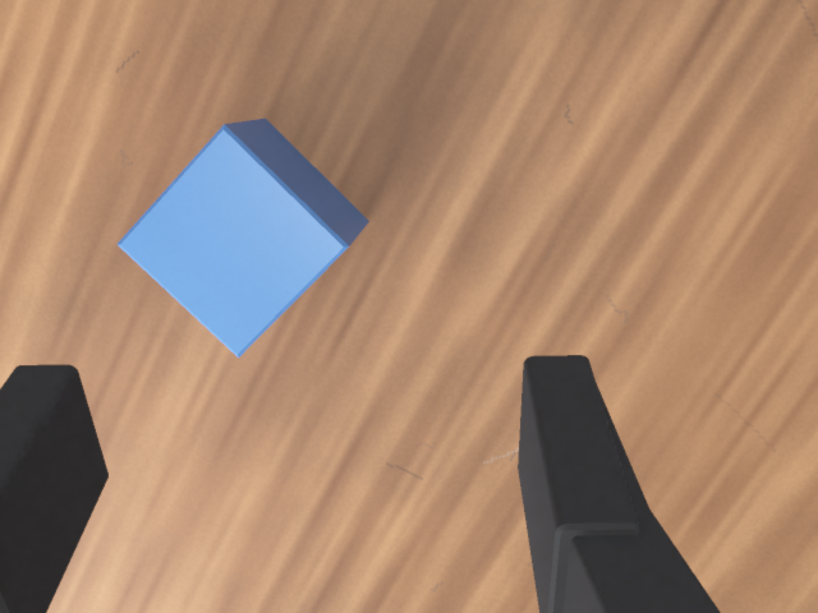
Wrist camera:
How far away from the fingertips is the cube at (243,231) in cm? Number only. 5
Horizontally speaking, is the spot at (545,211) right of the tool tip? yes
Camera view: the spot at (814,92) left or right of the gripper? right
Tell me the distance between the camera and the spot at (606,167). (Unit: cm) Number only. 18
